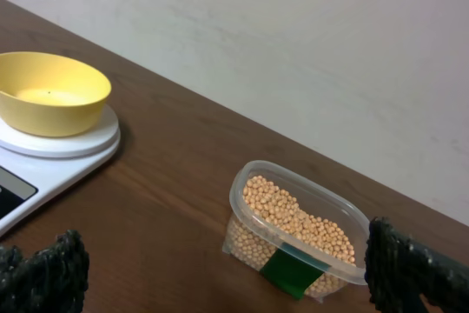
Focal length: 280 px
(1) Would moving right or moving left take the gripper toward the pale yellow bowl at [49, 91]?
Solution: Left.
(2) Which is it in the photo: is the pale yellow bowl at [49, 91] up or down from the white digital scale at [10, 168]?
Solution: Up.
(3) For horizontal centring in the photo, must the white digital scale at [10, 168] travel left or right?
Solution: Right.
